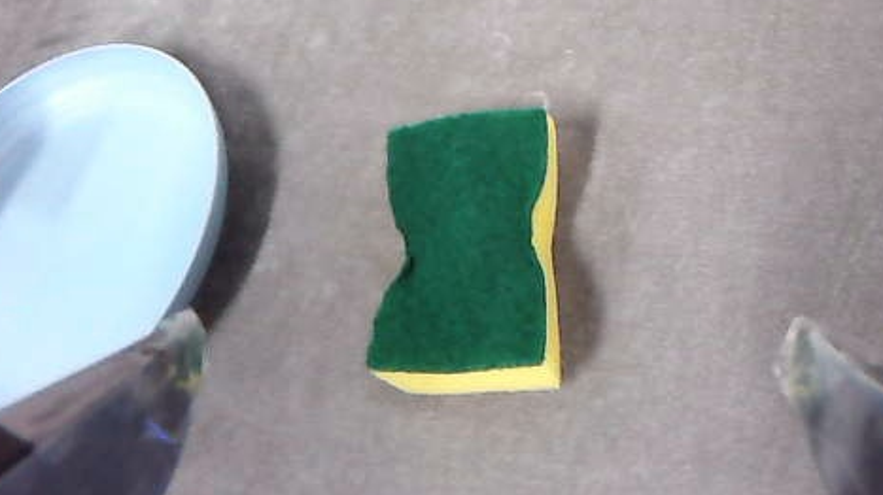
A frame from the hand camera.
Distance-wise, which is closer to the fingertips: the sponge or the plate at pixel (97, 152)? The sponge.
